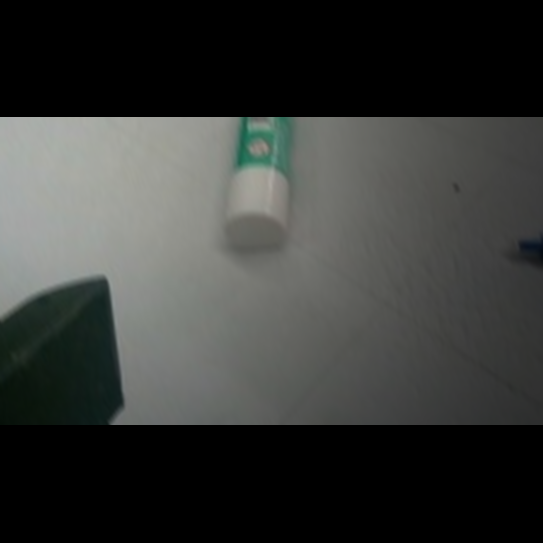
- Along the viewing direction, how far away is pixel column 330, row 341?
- Maybe 0.199 m.
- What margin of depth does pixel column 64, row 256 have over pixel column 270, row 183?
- The gap is 0.036 m.
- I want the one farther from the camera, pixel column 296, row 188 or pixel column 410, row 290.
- Pixel column 296, row 188 is more distant.
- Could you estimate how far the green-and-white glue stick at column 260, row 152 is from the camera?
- Looks like 0.225 m.
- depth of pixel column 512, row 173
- About 0.221 m.
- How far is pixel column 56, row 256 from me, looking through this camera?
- Somewhere near 0.254 m.
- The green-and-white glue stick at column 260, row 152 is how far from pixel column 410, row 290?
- ~0.086 m
